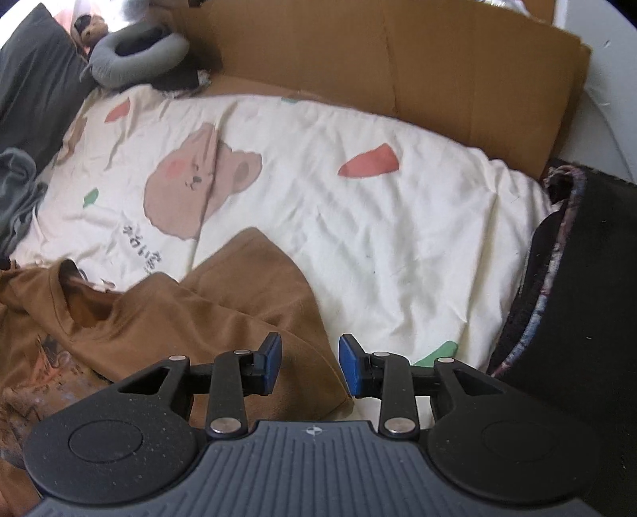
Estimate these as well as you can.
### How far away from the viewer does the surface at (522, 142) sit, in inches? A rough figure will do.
10

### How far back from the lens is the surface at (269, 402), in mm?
147

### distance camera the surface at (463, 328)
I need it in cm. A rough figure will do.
21

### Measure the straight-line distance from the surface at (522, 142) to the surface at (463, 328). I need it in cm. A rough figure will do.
23

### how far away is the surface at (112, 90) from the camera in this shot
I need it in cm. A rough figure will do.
53

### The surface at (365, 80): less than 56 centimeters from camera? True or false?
True.

